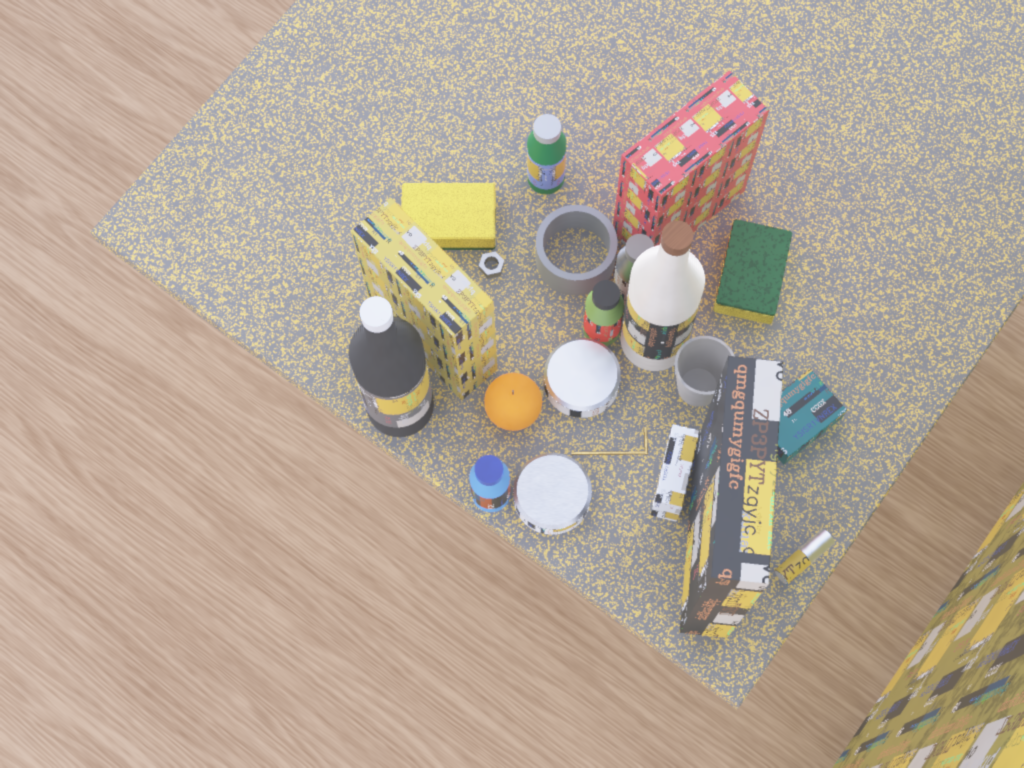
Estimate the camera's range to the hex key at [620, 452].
5.8 feet
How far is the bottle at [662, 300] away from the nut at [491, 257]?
1.0 feet
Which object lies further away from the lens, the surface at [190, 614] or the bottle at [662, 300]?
the surface at [190, 614]
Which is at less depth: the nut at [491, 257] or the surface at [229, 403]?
the nut at [491, 257]
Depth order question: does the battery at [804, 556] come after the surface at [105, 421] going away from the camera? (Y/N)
N
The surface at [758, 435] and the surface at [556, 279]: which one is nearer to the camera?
the surface at [758, 435]
